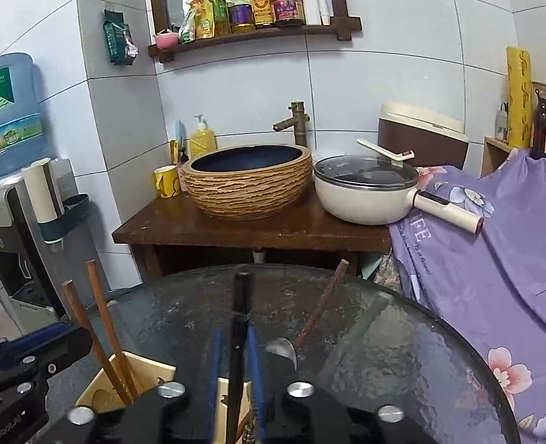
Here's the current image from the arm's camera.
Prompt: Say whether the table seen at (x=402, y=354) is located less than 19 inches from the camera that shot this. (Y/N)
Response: Y

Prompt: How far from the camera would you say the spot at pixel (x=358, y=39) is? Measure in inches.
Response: 34.3 inches

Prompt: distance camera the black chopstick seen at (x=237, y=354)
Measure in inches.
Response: 4.6 inches

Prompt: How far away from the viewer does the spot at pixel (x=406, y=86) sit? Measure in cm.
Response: 91.1 centimetres

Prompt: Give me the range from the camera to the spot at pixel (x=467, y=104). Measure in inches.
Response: 34.7 inches

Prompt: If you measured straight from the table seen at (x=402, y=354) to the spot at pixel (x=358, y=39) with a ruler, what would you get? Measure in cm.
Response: 97.5 centimetres

